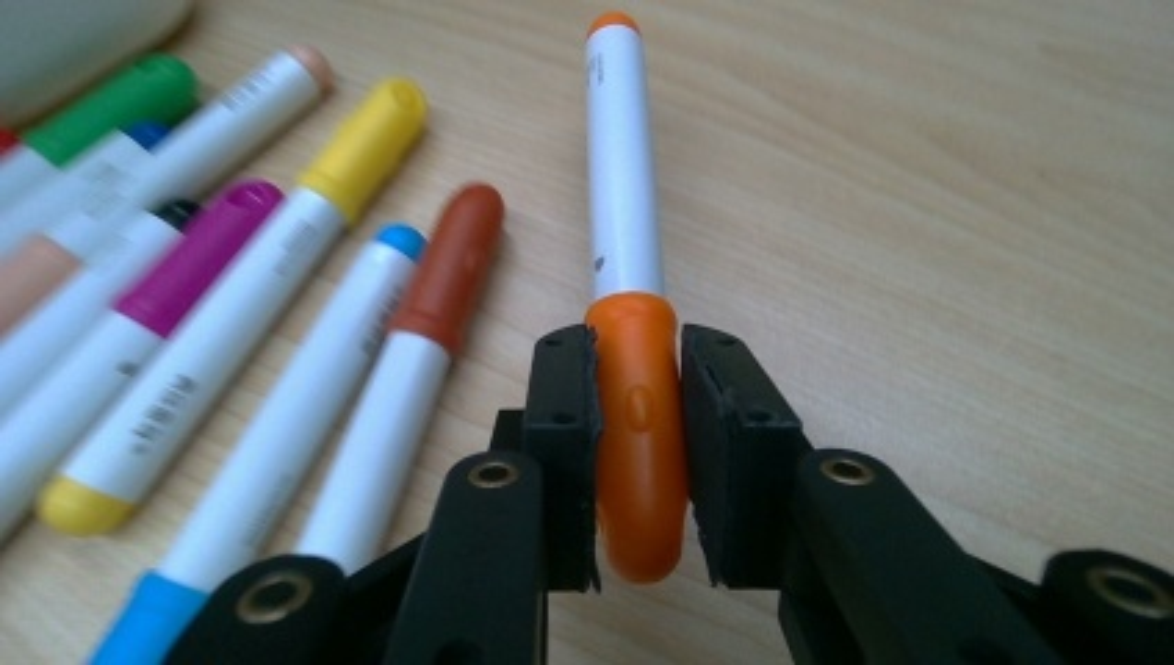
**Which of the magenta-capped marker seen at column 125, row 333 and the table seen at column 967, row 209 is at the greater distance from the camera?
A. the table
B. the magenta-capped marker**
A.

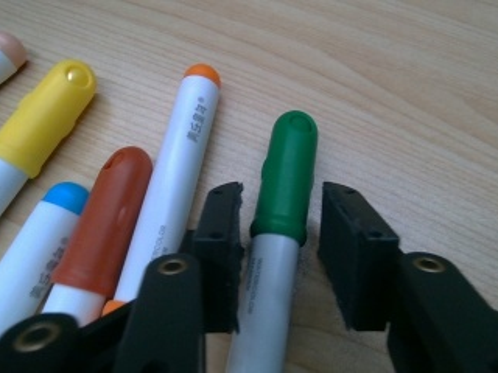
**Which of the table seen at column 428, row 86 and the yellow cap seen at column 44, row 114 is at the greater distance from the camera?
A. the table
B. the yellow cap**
A.

